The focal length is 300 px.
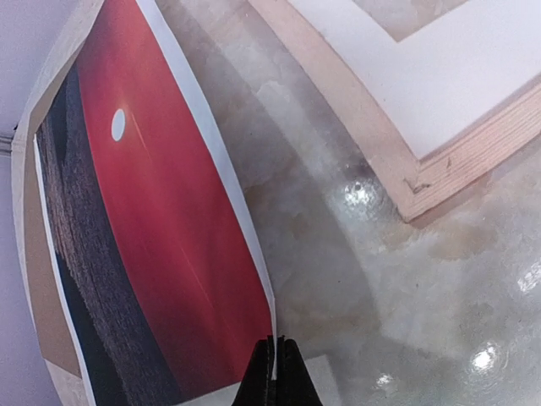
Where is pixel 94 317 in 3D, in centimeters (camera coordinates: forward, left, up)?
(22.0, 15.7, -10.1)

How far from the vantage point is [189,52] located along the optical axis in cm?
18.4

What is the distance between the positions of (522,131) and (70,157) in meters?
0.351

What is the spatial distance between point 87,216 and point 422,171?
0.255m

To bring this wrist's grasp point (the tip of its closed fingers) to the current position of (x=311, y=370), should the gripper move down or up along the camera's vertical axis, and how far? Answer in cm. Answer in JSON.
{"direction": "down", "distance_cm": 2.9}

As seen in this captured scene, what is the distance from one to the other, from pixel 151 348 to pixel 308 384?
0.514 feet

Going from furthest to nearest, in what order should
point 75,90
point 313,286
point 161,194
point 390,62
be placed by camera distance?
point 75,90
point 161,194
point 313,286
point 390,62

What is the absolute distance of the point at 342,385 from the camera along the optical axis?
0.119 m

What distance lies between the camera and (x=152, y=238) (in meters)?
0.179

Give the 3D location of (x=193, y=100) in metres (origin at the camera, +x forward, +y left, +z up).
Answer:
(0.168, 0.047, 0.062)

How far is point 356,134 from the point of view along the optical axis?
0.107m

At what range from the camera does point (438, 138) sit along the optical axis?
0.318 ft

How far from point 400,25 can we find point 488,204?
0.091 m

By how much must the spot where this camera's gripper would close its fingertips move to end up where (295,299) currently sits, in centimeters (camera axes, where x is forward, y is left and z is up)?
(4.0, -1.0, 0.6)

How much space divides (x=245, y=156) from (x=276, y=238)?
0.045 m

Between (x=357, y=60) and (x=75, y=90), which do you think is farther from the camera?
(x=75, y=90)

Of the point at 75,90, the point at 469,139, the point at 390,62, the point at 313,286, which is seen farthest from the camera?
the point at 75,90

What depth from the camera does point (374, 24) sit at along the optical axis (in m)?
0.115

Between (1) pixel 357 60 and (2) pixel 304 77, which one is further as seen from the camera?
(2) pixel 304 77

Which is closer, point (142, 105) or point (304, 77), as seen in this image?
point (304, 77)

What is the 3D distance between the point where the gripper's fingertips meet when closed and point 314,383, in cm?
5.2

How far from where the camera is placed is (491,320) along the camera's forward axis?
9.1cm

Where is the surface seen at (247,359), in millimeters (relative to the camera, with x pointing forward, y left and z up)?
(141, 12, -81)

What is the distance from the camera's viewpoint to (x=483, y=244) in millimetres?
97

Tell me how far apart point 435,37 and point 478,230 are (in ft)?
0.274

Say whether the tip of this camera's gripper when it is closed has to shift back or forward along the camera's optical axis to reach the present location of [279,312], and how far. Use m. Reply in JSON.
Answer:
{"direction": "forward", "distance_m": 0.044}

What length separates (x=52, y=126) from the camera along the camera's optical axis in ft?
1.012
